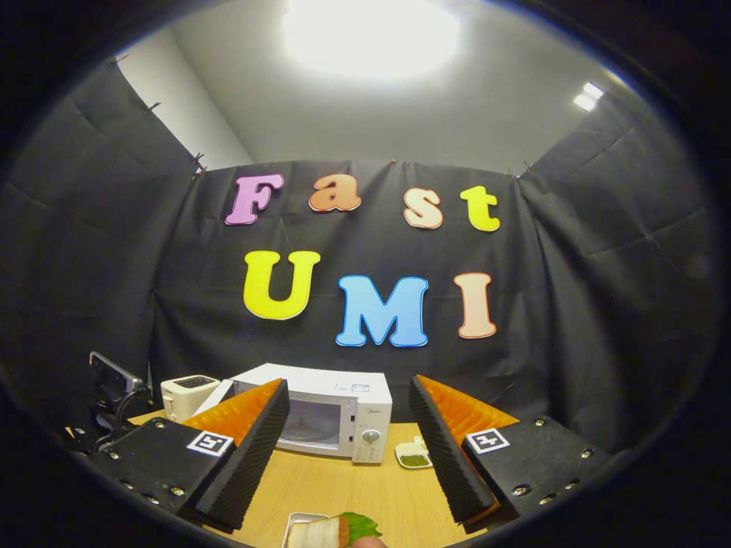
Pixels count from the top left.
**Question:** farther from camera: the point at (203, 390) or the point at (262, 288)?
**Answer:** The point at (262, 288).

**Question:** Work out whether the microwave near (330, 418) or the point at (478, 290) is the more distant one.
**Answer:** The point at (478, 290).

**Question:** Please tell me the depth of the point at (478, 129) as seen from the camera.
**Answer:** About 174.7 cm.

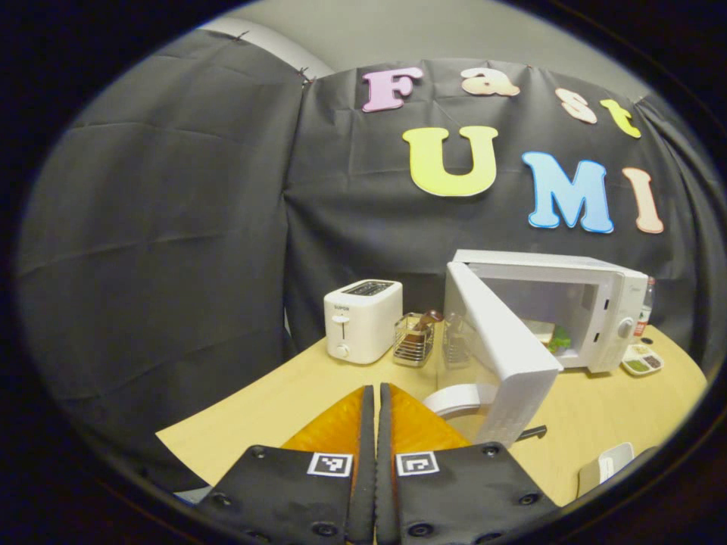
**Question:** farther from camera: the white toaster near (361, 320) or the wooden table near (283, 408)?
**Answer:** The white toaster.

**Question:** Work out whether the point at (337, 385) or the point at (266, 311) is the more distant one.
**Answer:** The point at (266, 311).

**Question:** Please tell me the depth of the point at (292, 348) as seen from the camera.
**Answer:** About 103.2 cm.

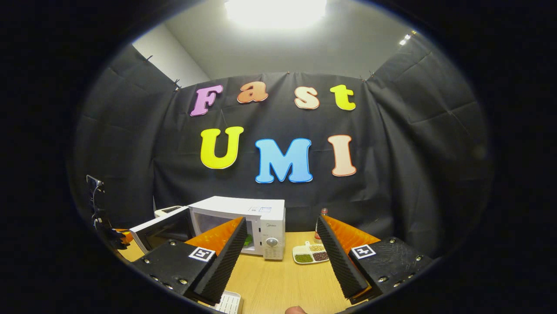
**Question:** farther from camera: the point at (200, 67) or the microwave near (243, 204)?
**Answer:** The point at (200, 67).

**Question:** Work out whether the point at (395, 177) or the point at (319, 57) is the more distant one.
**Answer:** The point at (319, 57).

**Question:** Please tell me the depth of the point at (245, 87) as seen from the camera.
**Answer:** About 95.9 cm.

